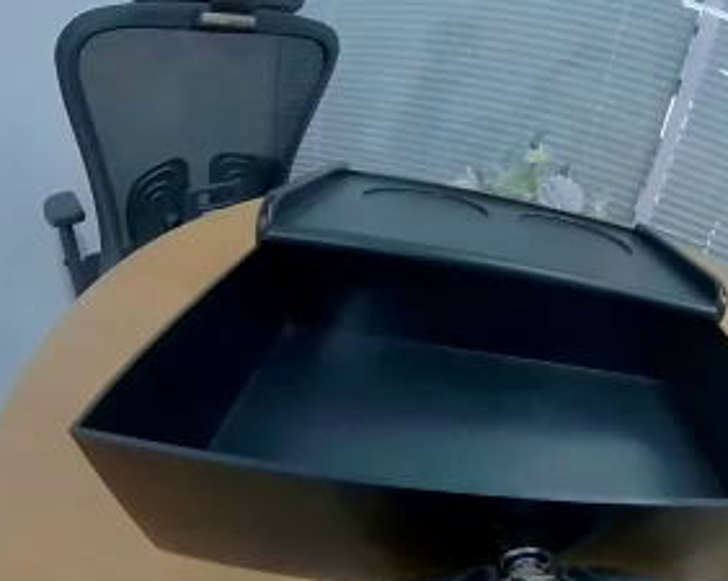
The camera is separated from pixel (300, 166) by 1.247 m.
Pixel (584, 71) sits 0.712 m from the camera.
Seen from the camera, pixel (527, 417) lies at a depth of 0.155 m.
